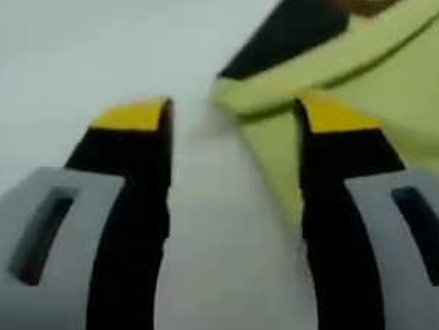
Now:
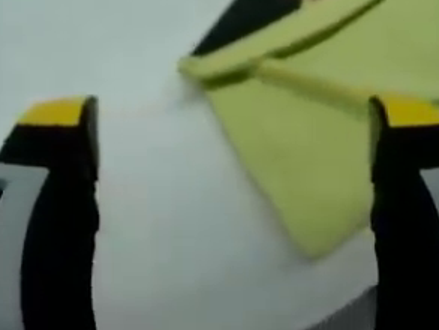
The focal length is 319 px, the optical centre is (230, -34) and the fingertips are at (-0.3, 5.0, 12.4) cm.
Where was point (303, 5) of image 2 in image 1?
[351, 25]
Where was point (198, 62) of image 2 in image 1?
[238, 85]
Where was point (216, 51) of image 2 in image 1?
[259, 74]
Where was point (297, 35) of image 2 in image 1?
[347, 63]
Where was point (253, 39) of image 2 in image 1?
[301, 63]
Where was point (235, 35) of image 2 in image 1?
[279, 54]
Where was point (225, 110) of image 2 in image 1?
[263, 146]
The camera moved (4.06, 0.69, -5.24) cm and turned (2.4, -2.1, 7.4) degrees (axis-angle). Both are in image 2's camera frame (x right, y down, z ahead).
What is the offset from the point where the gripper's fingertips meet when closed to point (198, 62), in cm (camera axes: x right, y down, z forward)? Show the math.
Same point in image 1: (238, 85)
Lens distortion: small
Corrected for the turn = (238, 85) rotated by (-2.4, 2.1, -7.4) degrees = (266, 98)
Shift in x = 266 - 198 = 68 px
Pixels from centre = 266 - 230 = 36 px
Depth = (focal length * move right - pixels from centre * move ahead) / shift = (319 * 4.06 - 36 * (-5.24)) / 68 = (1295.14 - (-188.64)) / 68 = 1483.78 / 68 = 21.8 cm
Right of the camera: about -2.3 cm
Down from the camera: about 6.8 cm
From the fingertips = (right, down, depth) - fingertips = (-2.3, 6.8, 21.8) - (-0.3, 5.0, 12.4) = (-2.0, 1.8, 9.4) cm
Between the fingers? no
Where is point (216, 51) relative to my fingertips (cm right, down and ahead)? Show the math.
Same point in image 1: (259, 74)
Lens distortion: small
Corrected for the turn = (259, 74) rotated by (-2.4, 2.1, -7.4) degrees = (286, 84)
Shift in x = 286 - 216 = 70 px
Pixels from centre = 286 - 230 = 56 px
Depth = (focal length * move right - pixels from centre * move ahead) / shift = (319 * 4.06 - 56 * (-5.24)) / 70 = (1295.14 - (-293.44)) / 70 = 1588.58 / 70 = 22.7 cm
Right of the camera: about -1.0 cm
Down from the camera: about 6.2 cm
From the fingertips = (right, down, depth) - fingertips = (-1.0, 6.2, 22.7) - (-0.3, 5.0, 12.4) = (-0.7, 1.2, 10.3) cm
Between the fingers? no
